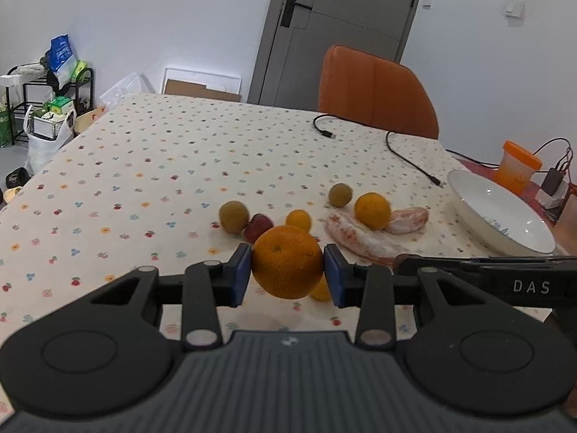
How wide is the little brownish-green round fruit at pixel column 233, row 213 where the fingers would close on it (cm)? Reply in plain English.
It measures about 2.5 cm.
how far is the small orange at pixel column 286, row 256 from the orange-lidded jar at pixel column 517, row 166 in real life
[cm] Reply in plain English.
roughly 58.0 cm
